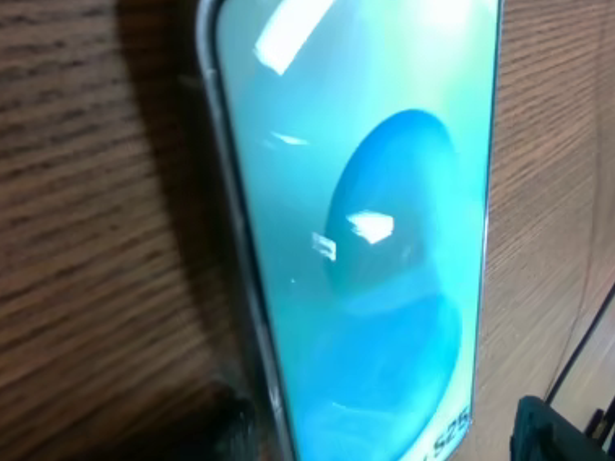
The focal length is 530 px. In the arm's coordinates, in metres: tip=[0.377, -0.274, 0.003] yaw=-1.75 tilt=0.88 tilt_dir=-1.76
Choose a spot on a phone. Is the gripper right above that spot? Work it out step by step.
Phone: at (346, 34)
Where the gripper would land: (332, 393)
Error right in the picture: about 0.004 m
Error up in the picture: about 0.066 m
Picture right, in the arm's axes = (cos(yaw), sin(yaw)) = (cos(-1.75), sin(-1.75)) = (-0.178, -0.984)
Picture up, in the arm's axes = (-sin(yaw), cos(yaw)) = (0.984, -0.178)
Move = error right * picture right + error up * picture up = 0.004 * (-0.178, -0.984) + 0.066 * (0.984, -0.178) = (0.064, -0.016) m
New position = tip + move = (0.377, -0.274) + (0.064, -0.016) = (0.441, -0.290) m
Distance to move = sqrt(0.064^2 + (-0.016)^2) = 0.066 m
Lined up (within 0.02 m)? 0.066 >= 0.02, so no
